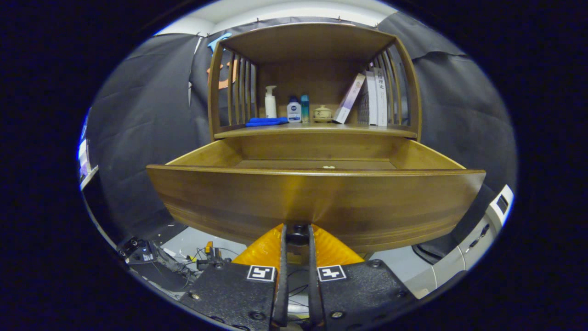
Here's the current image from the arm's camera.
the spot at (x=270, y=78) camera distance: 22.4 inches
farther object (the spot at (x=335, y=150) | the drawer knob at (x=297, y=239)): the spot at (x=335, y=150)
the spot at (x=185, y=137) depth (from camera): 35.2 inches
